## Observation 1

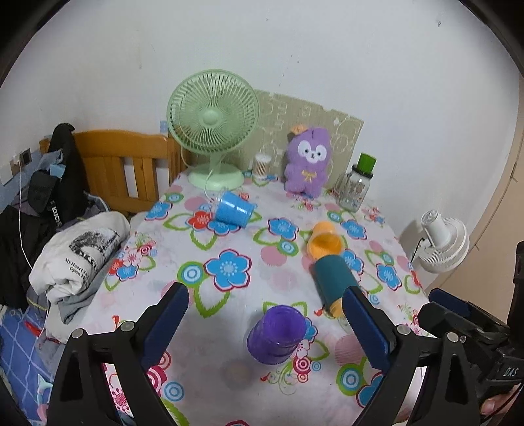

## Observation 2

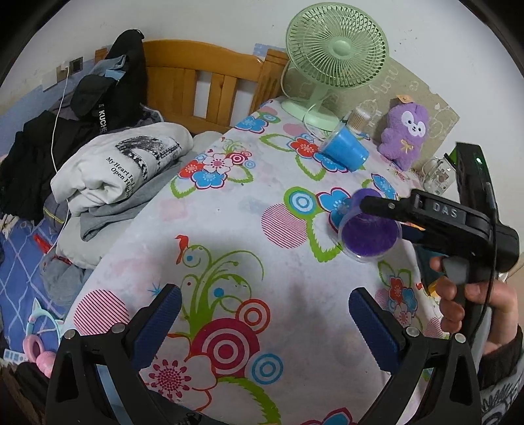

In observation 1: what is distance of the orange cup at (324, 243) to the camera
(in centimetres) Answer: 45 centimeters
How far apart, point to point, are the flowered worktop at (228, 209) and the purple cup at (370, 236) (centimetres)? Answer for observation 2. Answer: 17 centimeters
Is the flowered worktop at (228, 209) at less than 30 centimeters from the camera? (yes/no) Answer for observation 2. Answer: Yes
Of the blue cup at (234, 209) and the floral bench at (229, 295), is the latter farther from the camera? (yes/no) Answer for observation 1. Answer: No
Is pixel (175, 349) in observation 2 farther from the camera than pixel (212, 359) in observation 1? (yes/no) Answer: No
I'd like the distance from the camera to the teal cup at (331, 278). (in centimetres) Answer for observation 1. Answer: 32 centimeters
